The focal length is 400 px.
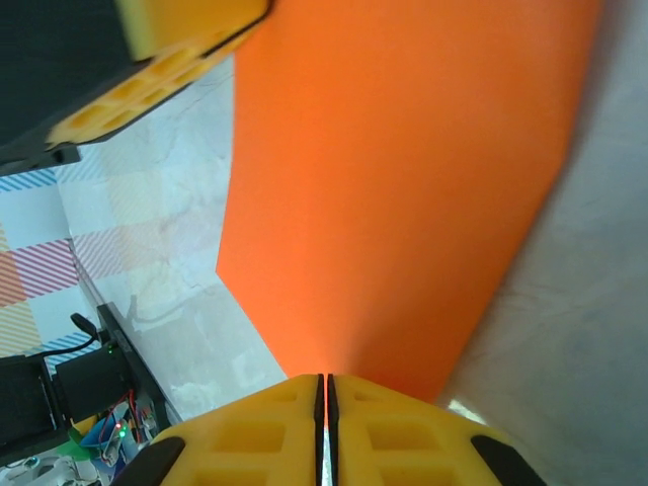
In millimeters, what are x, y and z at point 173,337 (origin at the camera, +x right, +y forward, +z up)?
(-98, 266, -62)

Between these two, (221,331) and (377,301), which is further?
(221,331)

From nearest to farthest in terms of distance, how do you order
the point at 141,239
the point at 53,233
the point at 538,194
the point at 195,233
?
1. the point at 538,194
2. the point at 195,233
3. the point at 141,239
4. the point at 53,233

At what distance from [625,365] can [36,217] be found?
71.8cm

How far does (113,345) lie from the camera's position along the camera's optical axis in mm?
419

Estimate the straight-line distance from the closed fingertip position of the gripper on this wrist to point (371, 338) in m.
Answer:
0.018

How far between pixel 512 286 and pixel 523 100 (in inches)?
1.22

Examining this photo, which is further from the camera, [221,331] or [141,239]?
[141,239]

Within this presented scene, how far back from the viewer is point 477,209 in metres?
0.071

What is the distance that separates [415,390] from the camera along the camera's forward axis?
0.094 metres

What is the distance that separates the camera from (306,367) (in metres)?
0.130

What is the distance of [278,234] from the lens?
4.87 inches

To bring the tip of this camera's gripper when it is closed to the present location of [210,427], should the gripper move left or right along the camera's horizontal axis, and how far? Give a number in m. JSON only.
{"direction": "left", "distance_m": 0.020}

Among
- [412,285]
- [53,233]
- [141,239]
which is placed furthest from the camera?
[53,233]

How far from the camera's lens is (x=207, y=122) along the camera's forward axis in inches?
5.72

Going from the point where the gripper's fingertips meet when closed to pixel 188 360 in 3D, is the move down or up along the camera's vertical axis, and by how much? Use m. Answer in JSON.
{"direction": "down", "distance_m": 0.039}

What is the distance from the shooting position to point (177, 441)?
61 mm

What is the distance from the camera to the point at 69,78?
0.244 ft

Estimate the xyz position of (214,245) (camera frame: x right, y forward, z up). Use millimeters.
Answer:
(-45, 170, 0)

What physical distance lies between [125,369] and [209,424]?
392 millimetres

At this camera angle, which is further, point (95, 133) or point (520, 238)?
point (95, 133)

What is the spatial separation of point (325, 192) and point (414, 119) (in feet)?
0.105

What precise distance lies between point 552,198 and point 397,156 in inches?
1.21

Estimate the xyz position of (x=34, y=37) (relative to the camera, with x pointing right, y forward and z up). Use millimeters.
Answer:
(-52, 72, 37)

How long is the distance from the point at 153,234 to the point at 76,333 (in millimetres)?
582

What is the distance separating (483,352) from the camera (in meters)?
0.078

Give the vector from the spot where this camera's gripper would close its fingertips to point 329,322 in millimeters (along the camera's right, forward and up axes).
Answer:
(1, 21, 13)
